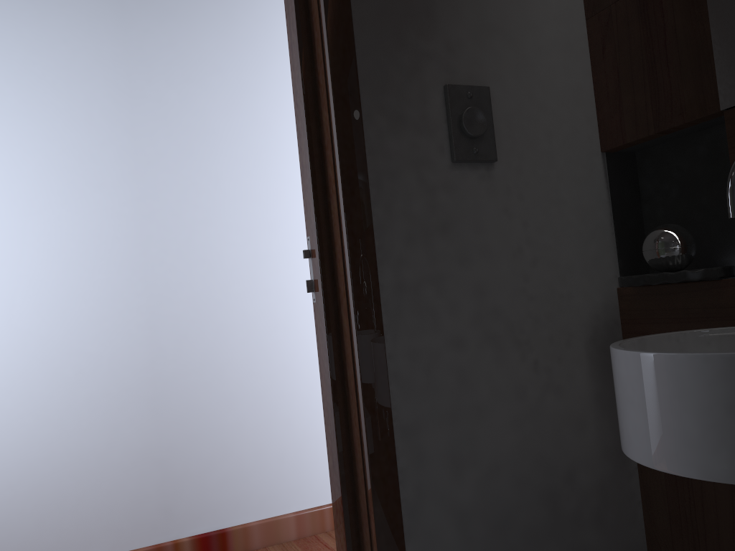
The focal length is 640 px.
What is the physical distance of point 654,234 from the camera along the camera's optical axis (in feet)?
4.30

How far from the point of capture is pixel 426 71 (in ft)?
4.32

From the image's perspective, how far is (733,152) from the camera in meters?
1.19

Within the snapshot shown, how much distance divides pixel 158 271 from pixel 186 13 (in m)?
1.11

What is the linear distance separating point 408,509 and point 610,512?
0.51 meters

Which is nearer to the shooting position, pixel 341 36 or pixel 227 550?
pixel 341 36

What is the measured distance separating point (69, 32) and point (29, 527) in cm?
190

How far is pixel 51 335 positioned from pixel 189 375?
1.77 feet

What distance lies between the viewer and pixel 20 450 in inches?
92.2

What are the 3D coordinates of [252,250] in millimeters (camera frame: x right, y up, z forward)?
(-498, 107, 2752)

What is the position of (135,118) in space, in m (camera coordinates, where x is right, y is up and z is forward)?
(-0.95, 0.64, 2.60)

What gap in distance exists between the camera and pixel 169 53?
2.68 meters

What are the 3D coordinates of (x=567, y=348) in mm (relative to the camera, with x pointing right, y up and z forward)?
(441, -161, 1406)

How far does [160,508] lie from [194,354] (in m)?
0.61

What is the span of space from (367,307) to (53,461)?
69.8 inches

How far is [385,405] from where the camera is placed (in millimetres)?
1216

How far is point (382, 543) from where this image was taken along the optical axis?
3.91ft

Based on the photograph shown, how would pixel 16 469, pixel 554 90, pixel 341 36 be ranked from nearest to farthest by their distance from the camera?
pixel 341 36
pixel 554 90
pixel 16 469

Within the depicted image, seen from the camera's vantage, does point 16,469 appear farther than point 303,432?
No

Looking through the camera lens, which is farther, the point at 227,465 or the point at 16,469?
the point at 227,465

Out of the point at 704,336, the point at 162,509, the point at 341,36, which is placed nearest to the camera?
the point at 704,336

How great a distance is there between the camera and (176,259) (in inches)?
103

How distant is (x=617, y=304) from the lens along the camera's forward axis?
1476 millimetres
